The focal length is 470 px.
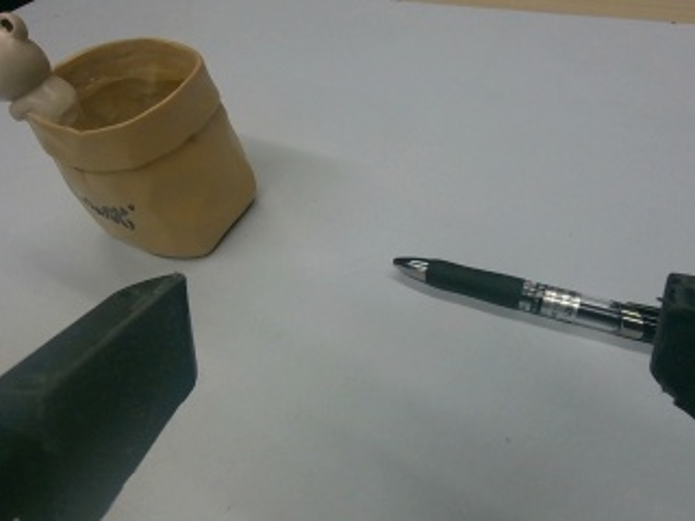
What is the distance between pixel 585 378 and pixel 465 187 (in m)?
0.107

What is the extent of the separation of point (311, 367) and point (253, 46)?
28.7 cm

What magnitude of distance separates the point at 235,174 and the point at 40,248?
0.120 meters

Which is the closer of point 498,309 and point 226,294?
point 498,309

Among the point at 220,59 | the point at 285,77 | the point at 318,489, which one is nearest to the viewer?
the point at 318,489

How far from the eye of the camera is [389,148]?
259 millimetres

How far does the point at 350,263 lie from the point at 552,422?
10.3 centimetres

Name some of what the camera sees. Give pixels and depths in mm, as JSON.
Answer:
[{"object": "pen", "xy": [526, 294], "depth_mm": 173}, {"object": "hollow", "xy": [120, 98], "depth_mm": 235}, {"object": "cup", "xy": [140, 153], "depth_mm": 183}]

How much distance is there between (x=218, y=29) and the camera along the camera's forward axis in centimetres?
40.4

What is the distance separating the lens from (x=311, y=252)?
0.722 feet

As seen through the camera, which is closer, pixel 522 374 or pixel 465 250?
pixel 522 374

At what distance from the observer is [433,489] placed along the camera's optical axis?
147mm

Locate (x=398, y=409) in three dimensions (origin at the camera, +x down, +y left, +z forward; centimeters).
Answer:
(5.2, -1.8, 16.6)

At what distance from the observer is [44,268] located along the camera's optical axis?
0.247 m

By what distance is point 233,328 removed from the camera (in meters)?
0.201

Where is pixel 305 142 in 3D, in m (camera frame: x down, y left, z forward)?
(-0.069, 0.024, 0.277)

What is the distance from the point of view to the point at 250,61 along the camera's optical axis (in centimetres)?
35.6

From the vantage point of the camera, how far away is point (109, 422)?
68 millimetres
